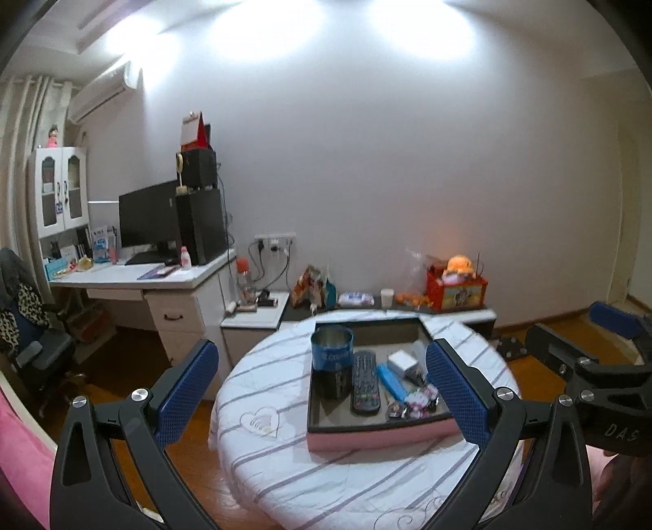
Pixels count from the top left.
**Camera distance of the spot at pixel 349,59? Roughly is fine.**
1050 mm

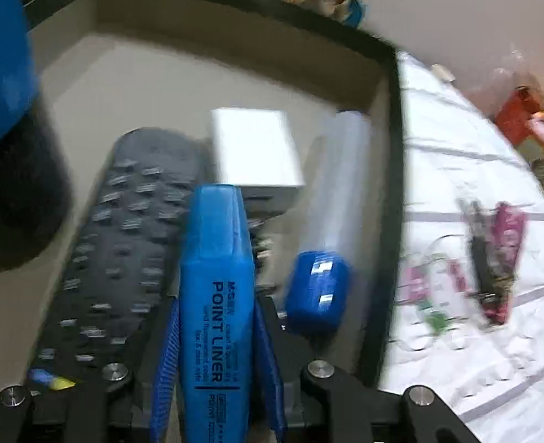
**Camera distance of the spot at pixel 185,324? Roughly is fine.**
99 mm

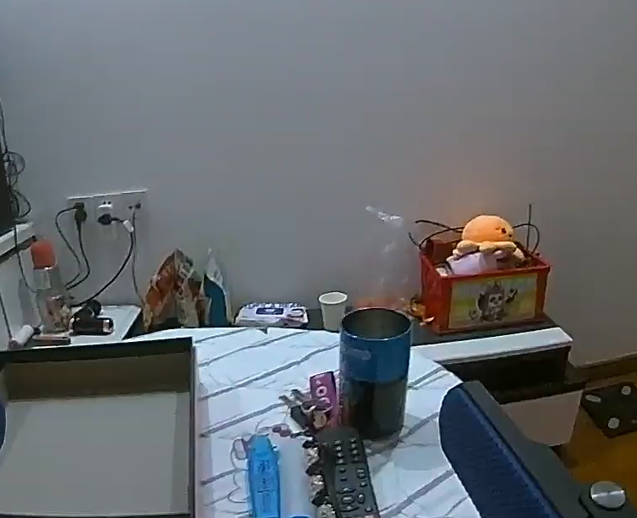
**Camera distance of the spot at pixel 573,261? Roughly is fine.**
1513 mm

